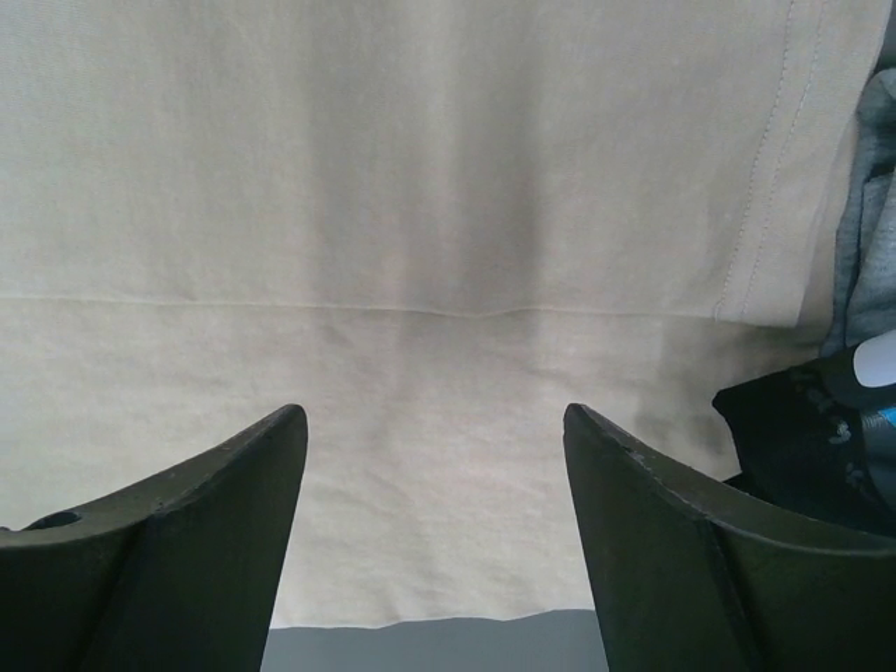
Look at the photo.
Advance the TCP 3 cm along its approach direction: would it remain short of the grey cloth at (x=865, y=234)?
yes
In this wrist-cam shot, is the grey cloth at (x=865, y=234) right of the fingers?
yes
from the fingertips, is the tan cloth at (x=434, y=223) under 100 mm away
yes
